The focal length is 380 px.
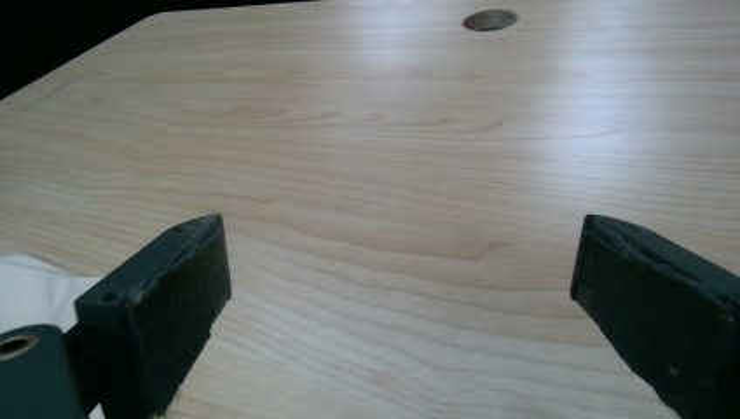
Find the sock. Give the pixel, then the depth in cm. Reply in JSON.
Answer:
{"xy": [30, 283], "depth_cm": 22.0}

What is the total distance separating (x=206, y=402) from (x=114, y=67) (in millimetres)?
476

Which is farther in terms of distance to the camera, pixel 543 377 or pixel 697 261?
pixel 543 377

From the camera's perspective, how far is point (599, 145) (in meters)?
0.212

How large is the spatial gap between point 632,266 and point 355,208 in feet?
0.506

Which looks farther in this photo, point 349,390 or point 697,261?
point 349,390

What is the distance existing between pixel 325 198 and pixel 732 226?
0.194m

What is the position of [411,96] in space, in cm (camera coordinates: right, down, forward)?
(3.1, -8.5, 28.6)

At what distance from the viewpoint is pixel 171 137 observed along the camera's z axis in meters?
0.316

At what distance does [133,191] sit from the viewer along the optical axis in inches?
10.67

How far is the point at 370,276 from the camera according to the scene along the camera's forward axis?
7.16 inches

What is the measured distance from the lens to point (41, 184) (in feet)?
0.997

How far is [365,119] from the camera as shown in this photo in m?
0.277

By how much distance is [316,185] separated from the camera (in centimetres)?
23.6

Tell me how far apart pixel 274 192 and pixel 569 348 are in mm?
177

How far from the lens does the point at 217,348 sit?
171mm

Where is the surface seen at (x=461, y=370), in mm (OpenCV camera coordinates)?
(35, 62, 144)

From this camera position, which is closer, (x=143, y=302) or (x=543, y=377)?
(x=143, y=302)
